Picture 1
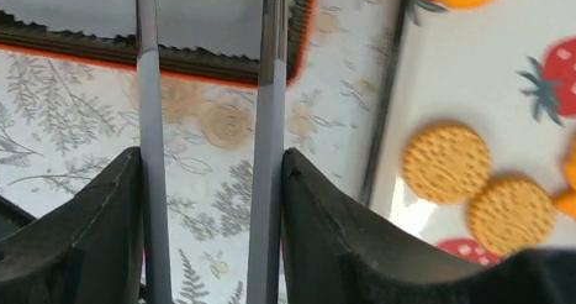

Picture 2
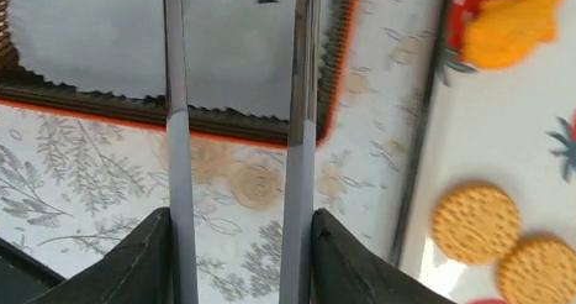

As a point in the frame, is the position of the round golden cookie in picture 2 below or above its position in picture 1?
below
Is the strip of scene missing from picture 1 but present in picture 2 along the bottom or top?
top
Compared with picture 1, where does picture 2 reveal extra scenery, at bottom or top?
top
